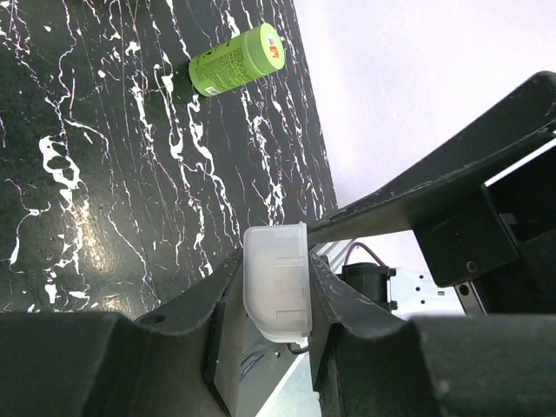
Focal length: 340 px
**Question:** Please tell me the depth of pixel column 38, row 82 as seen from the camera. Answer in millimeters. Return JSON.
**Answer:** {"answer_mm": 258}

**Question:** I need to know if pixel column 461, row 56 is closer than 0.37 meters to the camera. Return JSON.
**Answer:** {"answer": false}

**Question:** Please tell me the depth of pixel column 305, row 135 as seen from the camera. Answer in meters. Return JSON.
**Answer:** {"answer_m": 0.664}

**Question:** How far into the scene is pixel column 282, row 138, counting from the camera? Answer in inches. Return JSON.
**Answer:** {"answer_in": 23.0}

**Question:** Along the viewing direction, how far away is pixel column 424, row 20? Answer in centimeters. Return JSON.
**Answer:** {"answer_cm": 65.4}

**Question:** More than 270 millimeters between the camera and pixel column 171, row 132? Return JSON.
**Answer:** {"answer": true}

